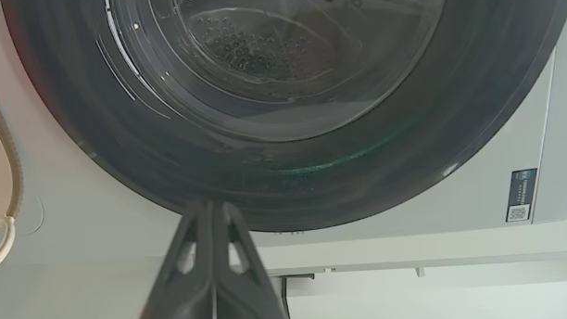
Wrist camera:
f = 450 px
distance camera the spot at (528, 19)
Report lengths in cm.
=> 40.6 cm.
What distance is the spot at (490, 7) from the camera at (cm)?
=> 41.5 cm.
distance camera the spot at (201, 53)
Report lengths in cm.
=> 48.9 cm.
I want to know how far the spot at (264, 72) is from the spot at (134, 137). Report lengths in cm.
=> 15.6 cm.
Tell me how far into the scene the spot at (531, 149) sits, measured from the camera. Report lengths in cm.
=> 51.3 cm.
